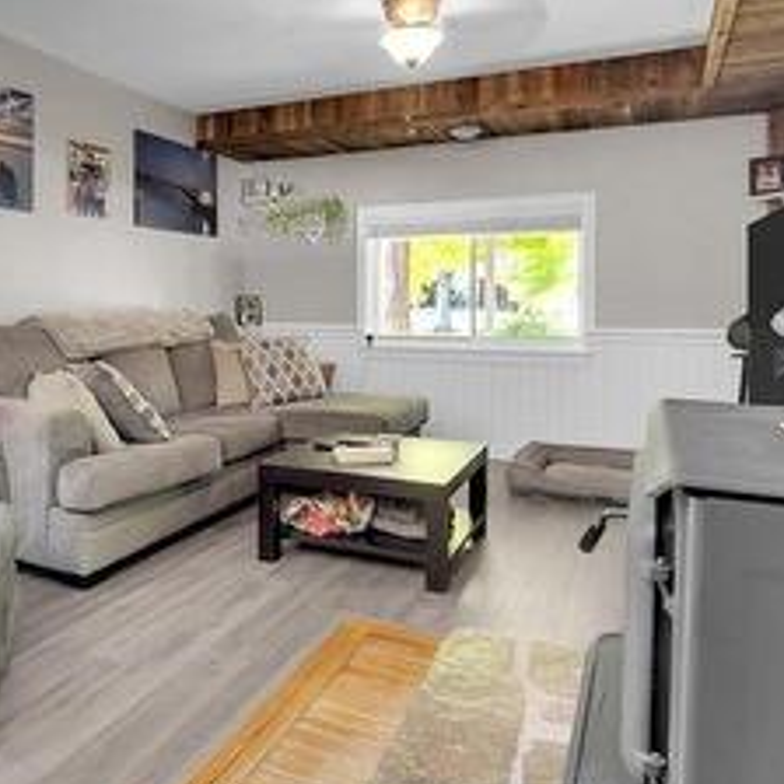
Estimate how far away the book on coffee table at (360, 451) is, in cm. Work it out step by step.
Edges: (331, 451), (397, 451)
Real size ≈ 27.7 cm
Size in the image = 397 − 331 = 66 px
Focal length ≈ 690 px
Distance from the camera = focal length × real size / size in the image = 690 × 27.7 / 66 = 289.6 cm
